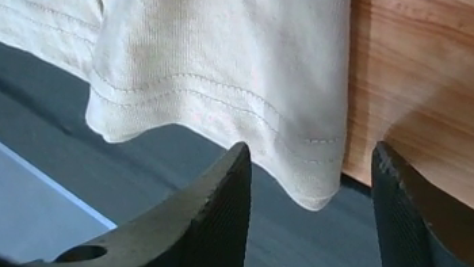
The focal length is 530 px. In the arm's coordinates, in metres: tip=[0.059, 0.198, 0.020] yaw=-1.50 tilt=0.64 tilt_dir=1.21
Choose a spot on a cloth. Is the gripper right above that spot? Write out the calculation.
Cloth: pixel (194, 3)
Where the gripper would land: (315, 154)
Offset right in the image ~ -0.046 m
Offset up in the image ~ 0.033 m
Image right, in the arm's axes = (cos(yaw), sin(yaw)) = (cos(-1.50), sin(-1.50)) = (0.071, -0.997)
Image up, in the arm's axes = (-sin(yaw), cos(yaw)) = (0.997, 0.071)
Move = offset right * image right + offset up * image up = -0.046 * (0.071, -0.997) + 0.033 * (0.997, 0.071) = (0.030, 0.048) m
Goal = tip + move = (0.059, 0.198) + (0.030, 0.048) = (0.089, 0.246) m
Length of the move = sqrt(0.030**2 + 0.048**2) = 0.057 m
Lined up (within 0.02 m)? 0.057 >= 0.02, so no
